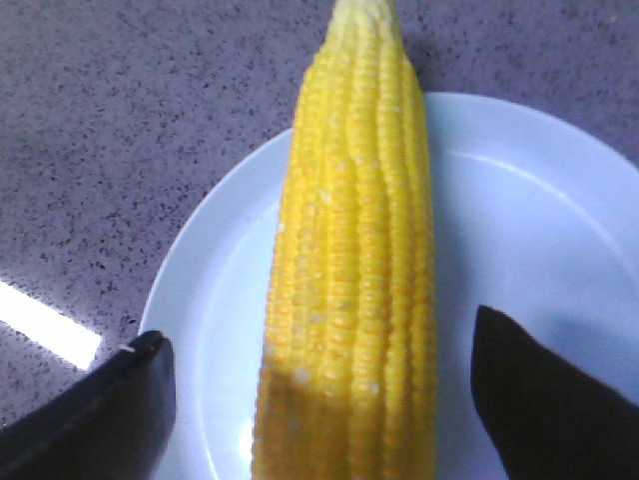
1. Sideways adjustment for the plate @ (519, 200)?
Right: 6.6 cm
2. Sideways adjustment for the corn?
Right: 0.6 cm
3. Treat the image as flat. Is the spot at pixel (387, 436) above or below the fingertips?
Below
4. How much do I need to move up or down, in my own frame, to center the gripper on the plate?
Up: 2.0 cm
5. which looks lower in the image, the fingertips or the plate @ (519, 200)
The fingertips
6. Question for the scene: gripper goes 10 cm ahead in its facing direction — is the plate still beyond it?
No
